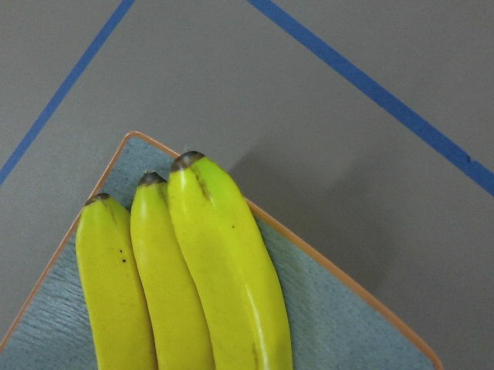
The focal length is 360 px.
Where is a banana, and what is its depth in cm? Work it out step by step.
Pixel: (218, 235)
Edge pixels: (192, 275), (267, 252)
Span in pixels = √((267 - 192)² + (275 - 252)²) = 78 px
Physical span ≈ 4.0 cm
Distance from the camera = focal length × physical span / span in pixels = 360 × 4.0 / 78 = 18.5 cm
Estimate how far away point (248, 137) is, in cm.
26.0
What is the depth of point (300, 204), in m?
0.247
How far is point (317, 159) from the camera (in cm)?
24.5
